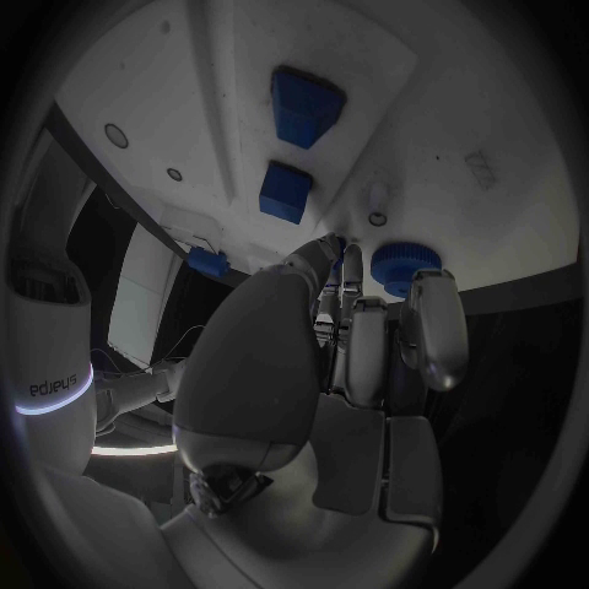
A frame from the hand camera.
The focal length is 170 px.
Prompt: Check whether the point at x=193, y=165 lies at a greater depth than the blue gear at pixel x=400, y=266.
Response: No

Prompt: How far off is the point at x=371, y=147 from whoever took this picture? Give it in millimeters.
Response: 56 mm

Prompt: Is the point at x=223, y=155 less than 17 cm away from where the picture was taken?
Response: Yes

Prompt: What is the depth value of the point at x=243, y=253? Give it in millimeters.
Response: 225 mm

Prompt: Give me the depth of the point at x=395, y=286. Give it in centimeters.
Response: 11.9 cm

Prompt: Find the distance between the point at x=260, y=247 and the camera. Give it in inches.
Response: 7.4 in

